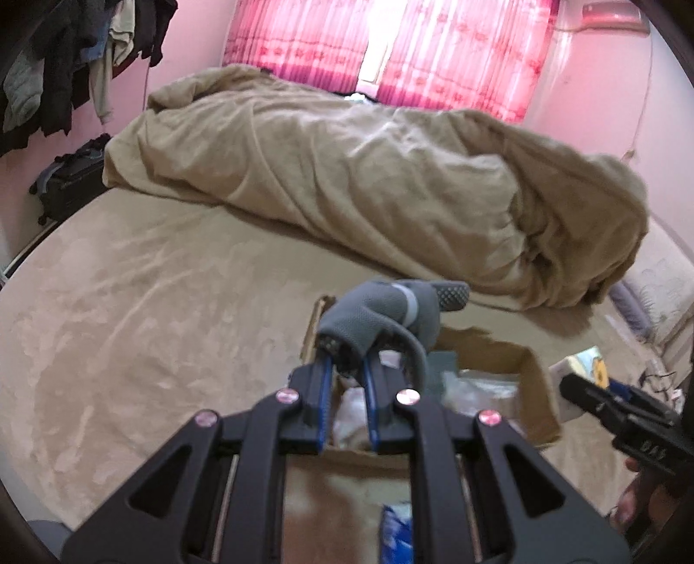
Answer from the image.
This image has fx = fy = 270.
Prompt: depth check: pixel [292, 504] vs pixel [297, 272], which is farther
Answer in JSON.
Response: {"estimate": "pixel [297, 272]"}

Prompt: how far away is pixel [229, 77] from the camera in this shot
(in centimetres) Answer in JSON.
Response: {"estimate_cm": 44.3}

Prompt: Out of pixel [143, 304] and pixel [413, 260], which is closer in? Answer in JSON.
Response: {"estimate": "pixel [143, 304]"}

